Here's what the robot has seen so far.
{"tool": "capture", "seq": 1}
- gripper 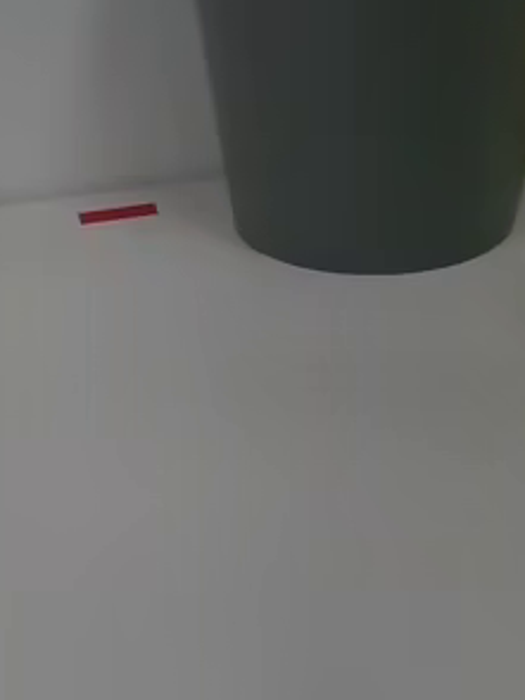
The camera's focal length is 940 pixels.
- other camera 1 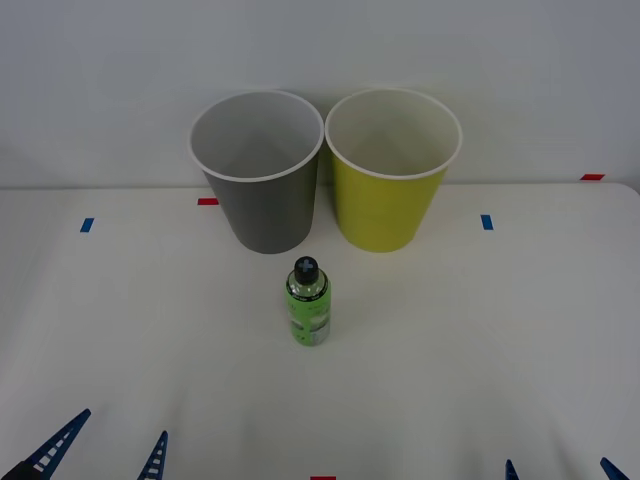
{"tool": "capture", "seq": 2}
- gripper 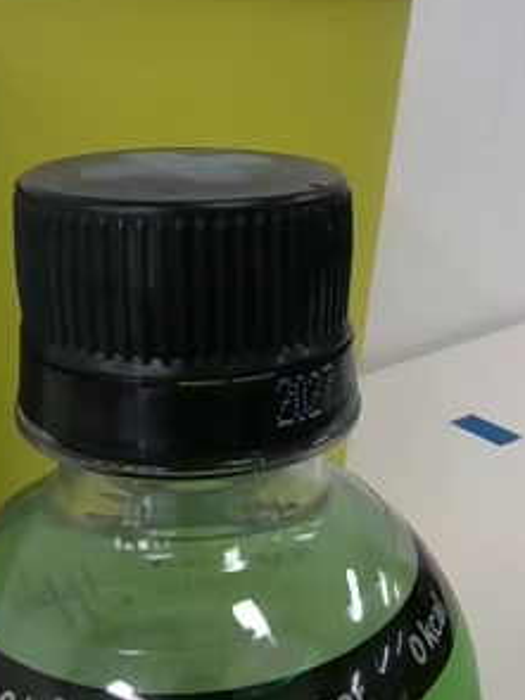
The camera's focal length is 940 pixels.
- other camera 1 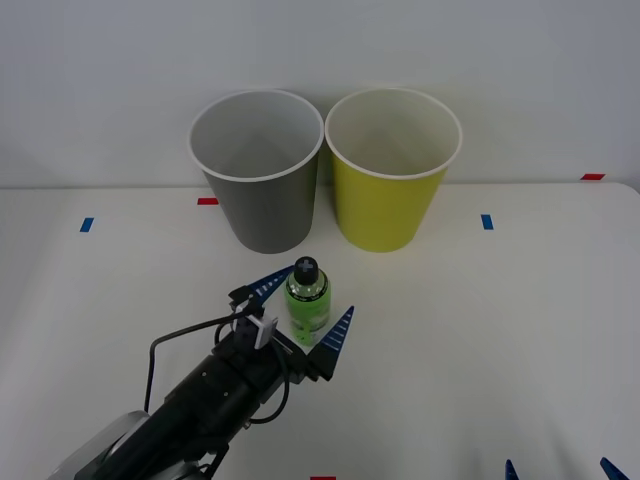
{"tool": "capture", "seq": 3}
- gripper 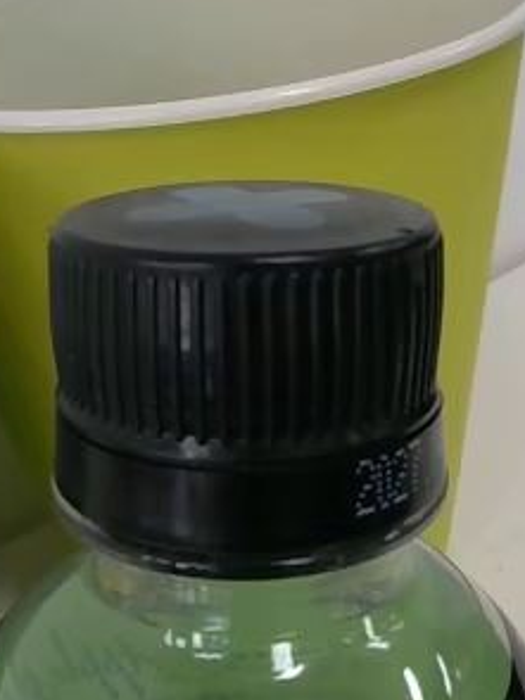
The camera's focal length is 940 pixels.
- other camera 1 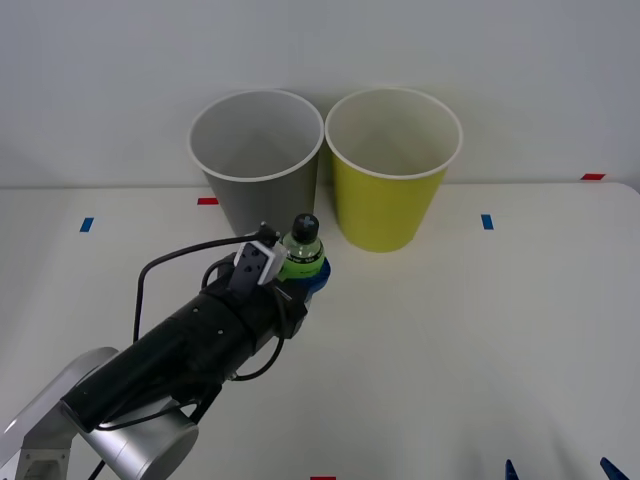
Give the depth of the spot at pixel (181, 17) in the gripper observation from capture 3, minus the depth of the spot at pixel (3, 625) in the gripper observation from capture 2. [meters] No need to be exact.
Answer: 0.30 m
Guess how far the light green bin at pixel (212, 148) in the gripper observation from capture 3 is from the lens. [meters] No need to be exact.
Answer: 0.21 m
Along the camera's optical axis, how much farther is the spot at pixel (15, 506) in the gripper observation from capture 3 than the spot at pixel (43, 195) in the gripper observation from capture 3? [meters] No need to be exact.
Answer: 0.22 m
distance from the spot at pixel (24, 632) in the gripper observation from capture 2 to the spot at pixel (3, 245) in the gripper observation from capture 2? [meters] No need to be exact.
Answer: 0.19 m
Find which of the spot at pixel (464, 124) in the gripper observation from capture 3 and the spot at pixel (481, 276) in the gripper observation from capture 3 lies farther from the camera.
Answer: The spot at pixel (481, 276) in the gripper observation from capture 3
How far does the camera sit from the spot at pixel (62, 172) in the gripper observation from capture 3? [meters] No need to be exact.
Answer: 0.22 m
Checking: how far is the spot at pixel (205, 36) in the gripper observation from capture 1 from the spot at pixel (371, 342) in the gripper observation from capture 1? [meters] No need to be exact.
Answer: 0.18 m
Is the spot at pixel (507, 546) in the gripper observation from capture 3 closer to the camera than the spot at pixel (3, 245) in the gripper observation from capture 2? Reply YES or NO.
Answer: NO
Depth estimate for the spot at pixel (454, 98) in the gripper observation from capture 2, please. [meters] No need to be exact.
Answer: 0.59 m
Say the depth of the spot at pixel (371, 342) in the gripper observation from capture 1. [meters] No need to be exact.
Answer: 0.41 m
